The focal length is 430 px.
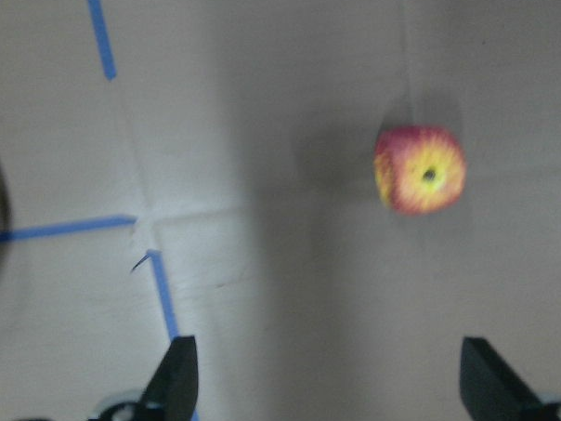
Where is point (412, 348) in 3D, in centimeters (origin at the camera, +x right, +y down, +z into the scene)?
(12.3, 12.8, 39.9)

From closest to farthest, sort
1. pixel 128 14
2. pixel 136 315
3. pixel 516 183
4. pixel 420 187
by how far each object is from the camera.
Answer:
pixel 420 187 → pixel 128 14 → pixel 516 183 → pixel 136 315

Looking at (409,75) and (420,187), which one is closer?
(420,187)

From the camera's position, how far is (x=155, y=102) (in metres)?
0.354

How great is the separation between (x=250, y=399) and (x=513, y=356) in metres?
0.251

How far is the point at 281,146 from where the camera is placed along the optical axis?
14.20 inches

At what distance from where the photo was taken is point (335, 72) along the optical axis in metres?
0.348

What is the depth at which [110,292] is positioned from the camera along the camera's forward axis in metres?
0.388

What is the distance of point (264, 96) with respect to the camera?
35.2cm

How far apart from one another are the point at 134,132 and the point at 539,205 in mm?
353

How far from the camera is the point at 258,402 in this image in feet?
1.351

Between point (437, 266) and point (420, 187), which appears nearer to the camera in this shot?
point (420, 187)

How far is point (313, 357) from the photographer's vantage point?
40.1cm

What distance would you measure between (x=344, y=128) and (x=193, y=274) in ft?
0.601

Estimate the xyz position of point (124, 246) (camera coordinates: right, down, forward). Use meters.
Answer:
(-0.137, 0.032, 0.379)

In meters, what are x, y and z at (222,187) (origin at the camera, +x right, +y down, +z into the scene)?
(-0.050, -0.020, 0.368)

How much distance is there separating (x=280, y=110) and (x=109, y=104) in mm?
140

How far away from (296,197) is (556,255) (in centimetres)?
23.9

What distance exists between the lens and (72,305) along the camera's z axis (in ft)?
1.283

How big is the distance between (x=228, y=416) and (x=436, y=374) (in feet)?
0.665

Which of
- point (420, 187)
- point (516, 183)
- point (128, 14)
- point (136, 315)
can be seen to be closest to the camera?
point (420, 187)

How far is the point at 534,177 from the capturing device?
36.6cm

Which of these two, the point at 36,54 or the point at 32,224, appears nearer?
the point at 36,54
